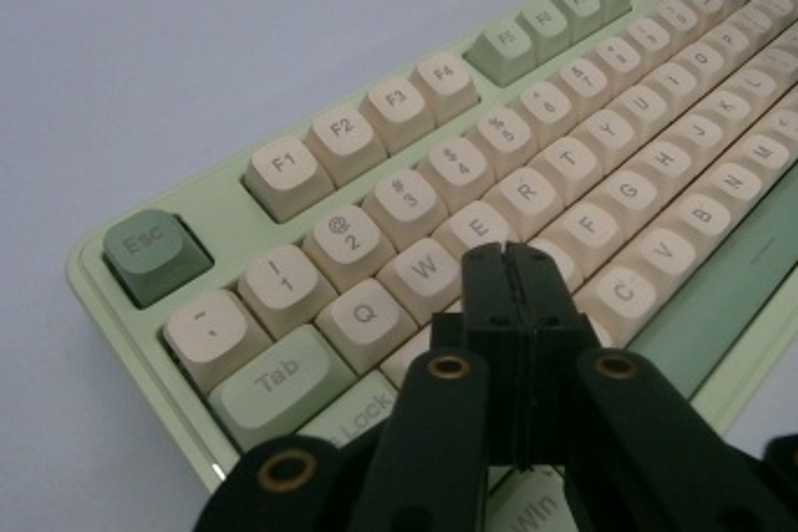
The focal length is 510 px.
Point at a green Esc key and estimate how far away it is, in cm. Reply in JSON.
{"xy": [157, 257], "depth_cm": 11.6}
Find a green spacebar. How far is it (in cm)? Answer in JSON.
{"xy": [696, 327], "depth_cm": 12.6}
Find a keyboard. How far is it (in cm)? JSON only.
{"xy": [640, 131], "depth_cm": 16.2}
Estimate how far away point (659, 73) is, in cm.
17.4
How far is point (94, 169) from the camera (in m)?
0.177
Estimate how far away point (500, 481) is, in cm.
9.6
